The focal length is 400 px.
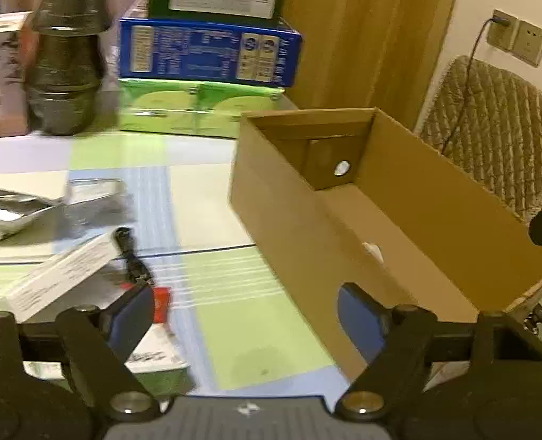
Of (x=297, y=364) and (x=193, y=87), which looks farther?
(x=193, y=87)

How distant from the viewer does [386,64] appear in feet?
3.01

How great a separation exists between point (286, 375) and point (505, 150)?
720 millimetres

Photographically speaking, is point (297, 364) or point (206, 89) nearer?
point (297, 364)

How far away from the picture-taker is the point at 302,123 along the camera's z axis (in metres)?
0.48

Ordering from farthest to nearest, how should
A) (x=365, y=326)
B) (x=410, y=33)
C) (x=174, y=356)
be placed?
(x=410, y=33)
(x=174, y=356)
(x=365, y=326)

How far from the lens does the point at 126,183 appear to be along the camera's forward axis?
50.5cm

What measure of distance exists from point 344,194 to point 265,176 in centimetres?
20.8

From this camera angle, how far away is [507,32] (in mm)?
742

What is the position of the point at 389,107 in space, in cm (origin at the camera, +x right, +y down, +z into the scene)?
(32.6, -30.1, 101.7)

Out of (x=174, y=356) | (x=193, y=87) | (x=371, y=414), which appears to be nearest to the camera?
(x=371, y=414)

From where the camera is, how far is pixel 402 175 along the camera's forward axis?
511 mm

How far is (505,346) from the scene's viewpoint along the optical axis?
8.3cm

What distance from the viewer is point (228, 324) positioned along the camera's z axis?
370 millimetres

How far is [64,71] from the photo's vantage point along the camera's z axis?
49.0 cm

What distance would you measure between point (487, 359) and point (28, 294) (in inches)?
12.59

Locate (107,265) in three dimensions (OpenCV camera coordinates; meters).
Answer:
(-0.171, 0.050, 0.391)

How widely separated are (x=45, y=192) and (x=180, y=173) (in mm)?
190

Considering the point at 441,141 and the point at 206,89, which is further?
the point at 441,141

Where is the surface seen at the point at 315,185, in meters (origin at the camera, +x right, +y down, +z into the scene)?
(0.064, -0.048, 0.561)

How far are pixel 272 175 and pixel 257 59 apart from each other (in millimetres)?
269

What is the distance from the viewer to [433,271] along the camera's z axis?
479 mm

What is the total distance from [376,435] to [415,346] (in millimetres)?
32
